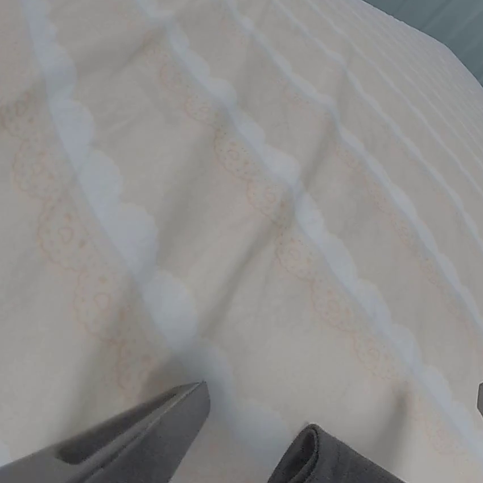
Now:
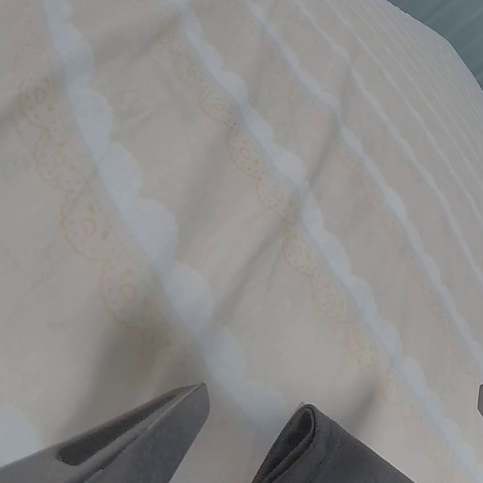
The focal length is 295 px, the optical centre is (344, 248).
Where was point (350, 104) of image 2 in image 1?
[347, 105]
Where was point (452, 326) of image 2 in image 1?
[476, 329]
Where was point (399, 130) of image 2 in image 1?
[401, 129]
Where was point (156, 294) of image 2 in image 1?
[134, 304]
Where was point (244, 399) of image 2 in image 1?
[236, 420]
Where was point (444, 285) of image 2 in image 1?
[463, 286]
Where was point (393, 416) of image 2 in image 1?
[416, 434]
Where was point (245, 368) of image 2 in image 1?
[237, 385]
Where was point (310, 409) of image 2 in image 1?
[314, 430]
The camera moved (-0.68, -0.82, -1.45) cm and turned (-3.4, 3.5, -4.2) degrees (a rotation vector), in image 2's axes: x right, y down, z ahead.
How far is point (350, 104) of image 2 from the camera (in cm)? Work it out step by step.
Same point in image 1: (347, 105)
Lens distortion: too large to triangulate
Estimated depth ~ 23.2 cm
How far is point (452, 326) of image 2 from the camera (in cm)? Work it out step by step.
Same point in image 1: (476, 329)
Lens distortion: too large to triangulate
Estimated depth ~ 21.5 cm
